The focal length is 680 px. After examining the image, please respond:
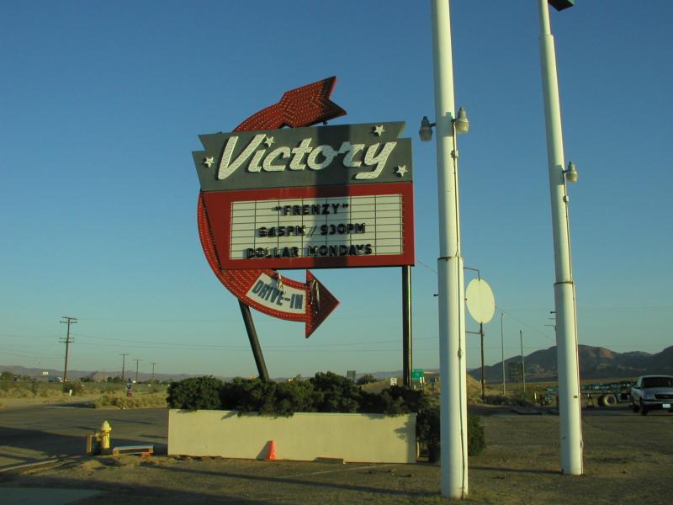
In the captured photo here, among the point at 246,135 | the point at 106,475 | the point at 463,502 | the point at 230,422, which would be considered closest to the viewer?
the point at 463,502

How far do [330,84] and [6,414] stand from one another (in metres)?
26.9

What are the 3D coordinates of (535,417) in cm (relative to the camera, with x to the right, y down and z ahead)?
(867, 720, 2964)

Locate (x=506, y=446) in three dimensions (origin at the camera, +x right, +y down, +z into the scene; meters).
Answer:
(4.26, 4.85, 17.00)

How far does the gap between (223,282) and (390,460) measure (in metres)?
6.03

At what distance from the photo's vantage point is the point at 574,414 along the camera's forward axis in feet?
36.9

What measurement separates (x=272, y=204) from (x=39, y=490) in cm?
822

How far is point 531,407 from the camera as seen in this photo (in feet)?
138

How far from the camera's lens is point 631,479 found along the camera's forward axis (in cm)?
1131

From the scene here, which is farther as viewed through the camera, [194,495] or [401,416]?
[401,416]

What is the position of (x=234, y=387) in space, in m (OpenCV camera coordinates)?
(-2.31, 3.06, 15.39)

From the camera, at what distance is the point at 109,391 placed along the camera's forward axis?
7544cm

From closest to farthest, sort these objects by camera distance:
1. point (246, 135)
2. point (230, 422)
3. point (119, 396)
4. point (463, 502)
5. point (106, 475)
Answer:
1. point (463, 502)
2. point (106, 475)
3. point (230, 422)
4. point (246, 135)
5. point (119, 396)

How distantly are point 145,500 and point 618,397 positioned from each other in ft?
118

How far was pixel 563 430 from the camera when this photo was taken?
11359 mm

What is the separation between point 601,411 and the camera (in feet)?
115

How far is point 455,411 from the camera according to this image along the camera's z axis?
9.39 metres

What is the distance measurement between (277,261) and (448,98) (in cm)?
711

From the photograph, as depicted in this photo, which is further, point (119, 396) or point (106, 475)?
point (119, 396)

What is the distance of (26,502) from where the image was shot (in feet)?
32.1

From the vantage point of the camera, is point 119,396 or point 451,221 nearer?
point 451,221

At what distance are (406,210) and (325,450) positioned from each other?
565 centimetres

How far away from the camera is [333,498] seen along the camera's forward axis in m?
9.66
